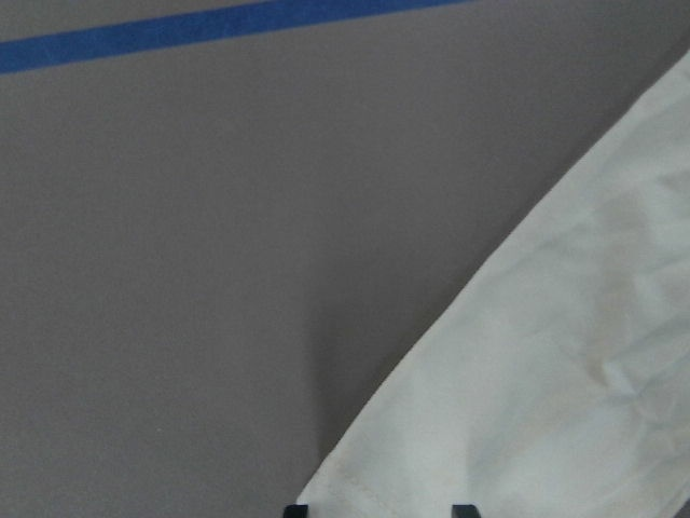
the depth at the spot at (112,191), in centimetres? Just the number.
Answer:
16.1
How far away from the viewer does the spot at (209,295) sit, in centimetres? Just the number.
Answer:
16.4
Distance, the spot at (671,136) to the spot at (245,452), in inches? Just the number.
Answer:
7.1
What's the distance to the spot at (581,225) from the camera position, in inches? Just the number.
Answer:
6.7
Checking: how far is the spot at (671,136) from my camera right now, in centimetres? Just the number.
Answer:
17.2
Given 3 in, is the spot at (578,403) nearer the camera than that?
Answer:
No
